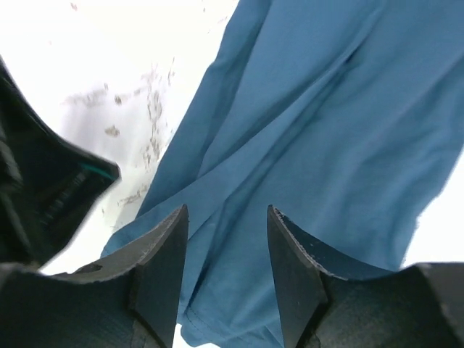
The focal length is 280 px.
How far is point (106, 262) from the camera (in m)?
0.079
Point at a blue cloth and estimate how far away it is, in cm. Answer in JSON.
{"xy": [324, 116], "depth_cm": 20.6}
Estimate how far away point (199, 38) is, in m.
0.221
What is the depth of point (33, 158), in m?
0.124
